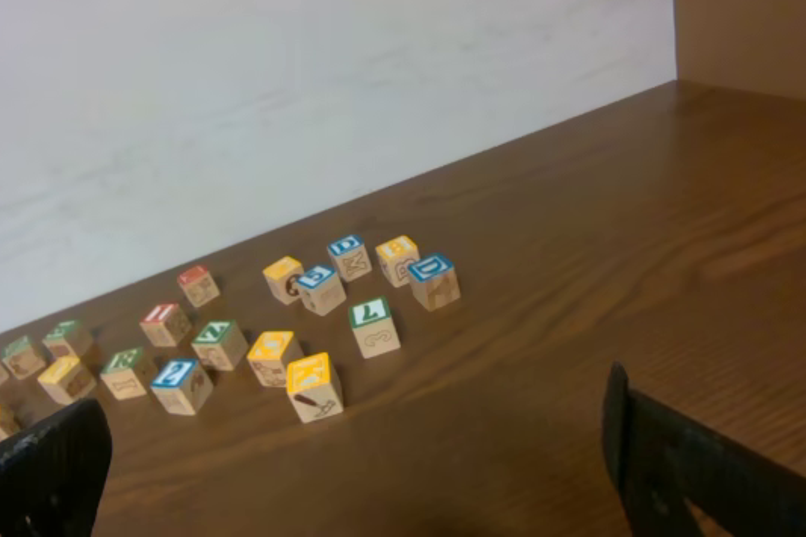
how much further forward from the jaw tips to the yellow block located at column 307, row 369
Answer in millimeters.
200 millimeters
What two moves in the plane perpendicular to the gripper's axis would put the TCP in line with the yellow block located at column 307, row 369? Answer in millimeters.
28 millimeters to the left and 133 millimeters down
